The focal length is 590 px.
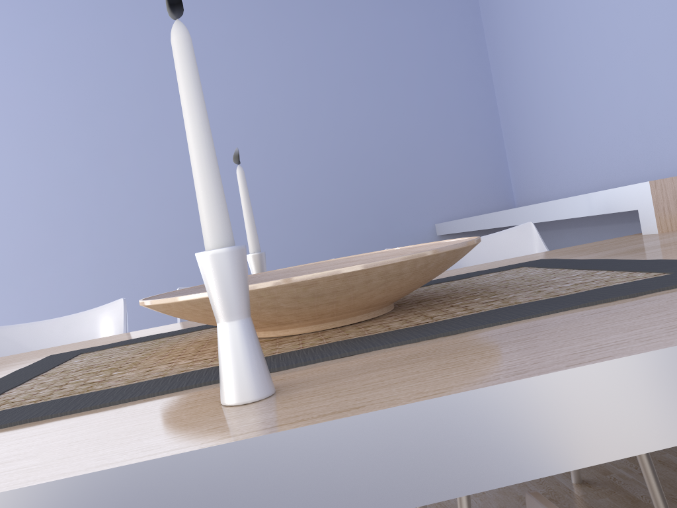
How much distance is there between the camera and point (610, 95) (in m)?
2.18

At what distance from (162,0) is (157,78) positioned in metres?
0.40

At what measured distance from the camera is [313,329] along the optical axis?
761 millimetres

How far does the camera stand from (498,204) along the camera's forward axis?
3.19 meters

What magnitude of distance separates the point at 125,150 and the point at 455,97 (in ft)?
5.77

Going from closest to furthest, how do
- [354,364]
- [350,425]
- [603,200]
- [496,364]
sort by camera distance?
[350,425], [496,364], [354,364], [603,200]

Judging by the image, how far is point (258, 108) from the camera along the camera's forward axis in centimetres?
306

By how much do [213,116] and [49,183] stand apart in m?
0.88

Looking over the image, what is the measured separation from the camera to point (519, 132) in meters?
2.99

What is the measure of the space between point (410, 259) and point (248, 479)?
0.35 meters

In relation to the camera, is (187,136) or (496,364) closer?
(496,364)

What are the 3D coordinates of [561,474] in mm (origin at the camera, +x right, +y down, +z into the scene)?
(692, 684, 1818)

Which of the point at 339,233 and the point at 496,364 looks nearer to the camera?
the point at 496,364

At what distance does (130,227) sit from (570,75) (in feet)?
7.15

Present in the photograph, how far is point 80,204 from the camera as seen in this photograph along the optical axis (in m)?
2.96

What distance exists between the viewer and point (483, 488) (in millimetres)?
384

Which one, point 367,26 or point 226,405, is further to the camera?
point 367,26

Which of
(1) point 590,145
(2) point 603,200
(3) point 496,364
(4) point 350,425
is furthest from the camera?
(1) point 590,145

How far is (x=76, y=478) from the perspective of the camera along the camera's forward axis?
0.36m

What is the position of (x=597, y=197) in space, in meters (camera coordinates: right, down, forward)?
(0.69, -0.15, 1.56)

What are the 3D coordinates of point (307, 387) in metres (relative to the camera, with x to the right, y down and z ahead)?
(-0.02, 0.11, 0.47)

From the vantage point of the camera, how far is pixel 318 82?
3.09 metres

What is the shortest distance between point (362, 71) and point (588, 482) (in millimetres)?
2230
